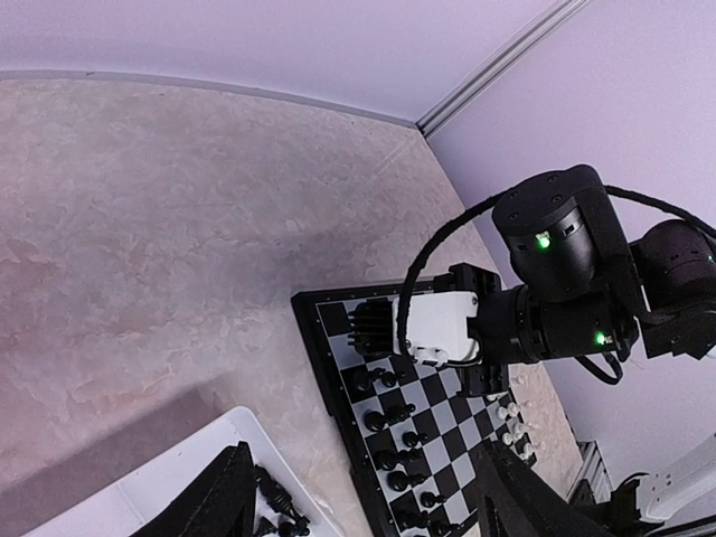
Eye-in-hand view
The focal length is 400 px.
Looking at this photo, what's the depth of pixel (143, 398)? It's 0.238 m away.
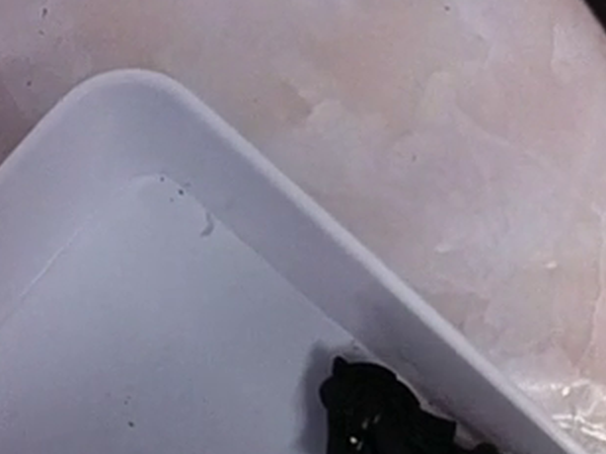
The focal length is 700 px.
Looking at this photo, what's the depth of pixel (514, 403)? It's 0.080 m away.
